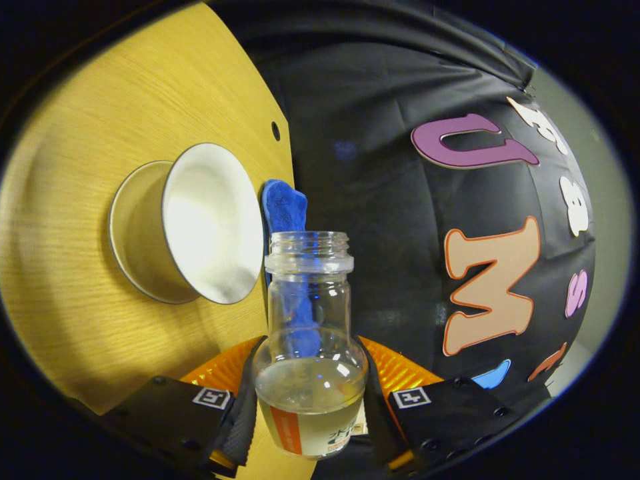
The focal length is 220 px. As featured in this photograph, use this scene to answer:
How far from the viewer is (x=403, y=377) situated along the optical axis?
0.08 meters

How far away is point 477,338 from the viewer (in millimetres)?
388

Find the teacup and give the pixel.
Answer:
[212, 224]

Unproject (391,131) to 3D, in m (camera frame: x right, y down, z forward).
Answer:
(0.182, -0.310, 0.454)

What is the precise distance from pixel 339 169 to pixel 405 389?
0.52m

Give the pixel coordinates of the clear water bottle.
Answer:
[309, 313]

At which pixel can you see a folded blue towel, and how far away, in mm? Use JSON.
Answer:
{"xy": [284, 203], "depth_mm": 387}

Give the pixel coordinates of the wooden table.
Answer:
[80,173]

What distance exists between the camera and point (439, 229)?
17.63 inches

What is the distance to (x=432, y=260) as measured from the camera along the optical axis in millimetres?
447

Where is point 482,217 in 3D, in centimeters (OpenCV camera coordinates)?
(40.2, -6.6, 41.5)

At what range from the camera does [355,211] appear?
19.95 inches

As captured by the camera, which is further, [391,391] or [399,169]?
[399,169]

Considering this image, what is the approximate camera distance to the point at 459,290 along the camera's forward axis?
41.8cm

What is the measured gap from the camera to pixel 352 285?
19.48 inches

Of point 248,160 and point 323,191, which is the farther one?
point 323,191

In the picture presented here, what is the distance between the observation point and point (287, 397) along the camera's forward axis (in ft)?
0.23

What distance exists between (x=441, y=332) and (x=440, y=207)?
0.35m

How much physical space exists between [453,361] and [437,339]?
10.9 centimetres

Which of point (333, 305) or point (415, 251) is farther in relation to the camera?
point (415, 251)

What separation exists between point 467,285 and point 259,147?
1.844 ft
